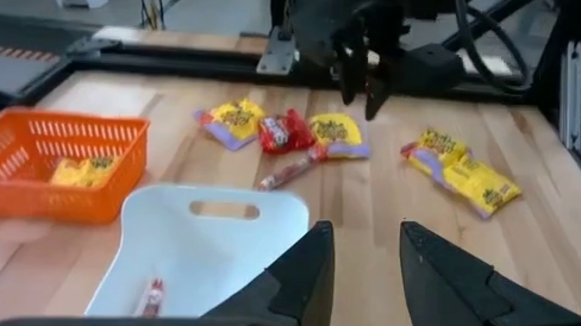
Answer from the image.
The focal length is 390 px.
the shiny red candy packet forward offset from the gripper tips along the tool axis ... 35.8 cm.
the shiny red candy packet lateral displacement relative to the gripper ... Left: 6.8 cm.
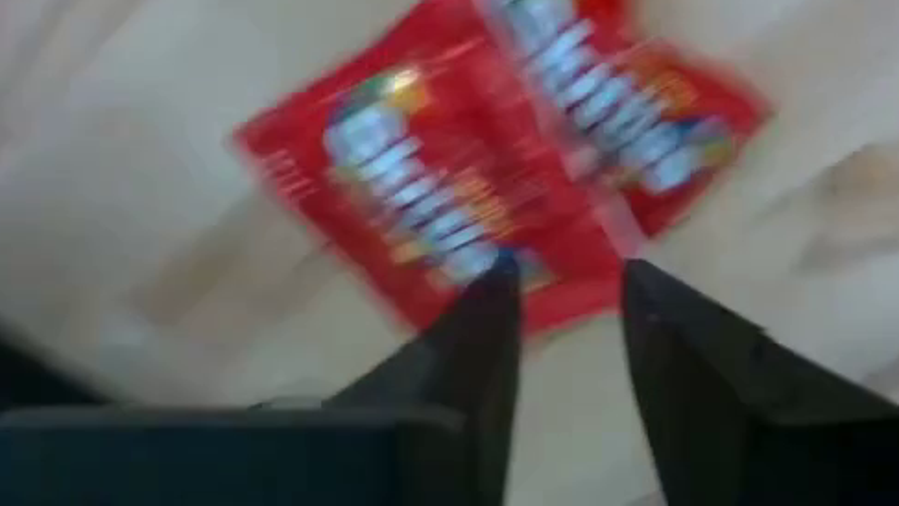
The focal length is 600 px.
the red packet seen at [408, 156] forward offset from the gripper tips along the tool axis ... 2.3 cm.
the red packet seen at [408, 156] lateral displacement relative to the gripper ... Left: 3.3 cm.
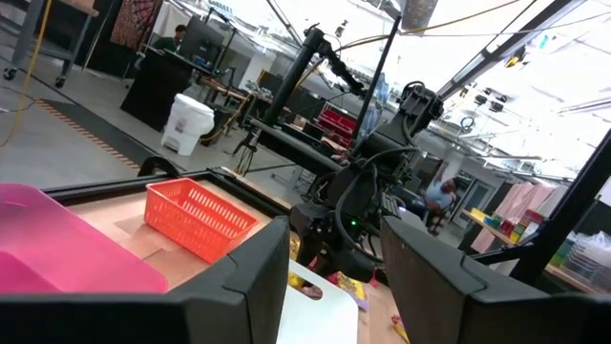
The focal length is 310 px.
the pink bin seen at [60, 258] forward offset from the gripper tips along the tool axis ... 14.6 cm.
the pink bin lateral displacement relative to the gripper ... Left: 24.4 cm.
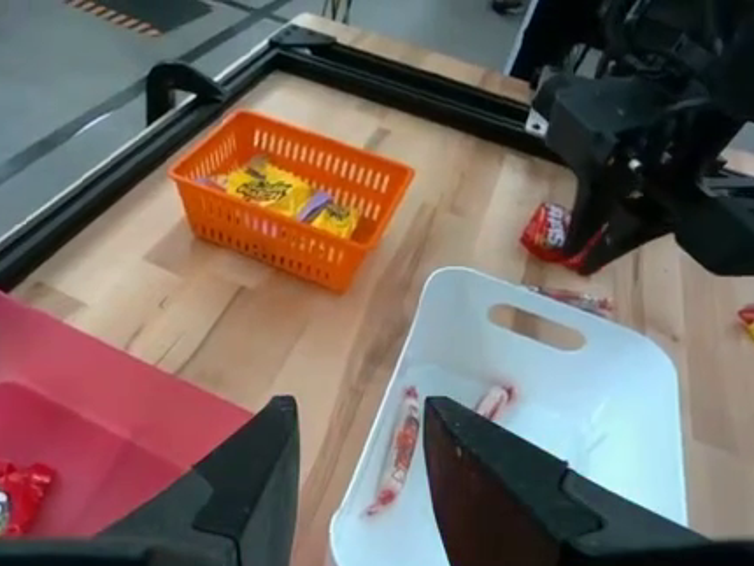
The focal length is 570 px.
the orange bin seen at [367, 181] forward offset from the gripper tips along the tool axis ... 36.4 cm.
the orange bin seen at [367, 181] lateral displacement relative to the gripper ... Right: 3.2 cm.
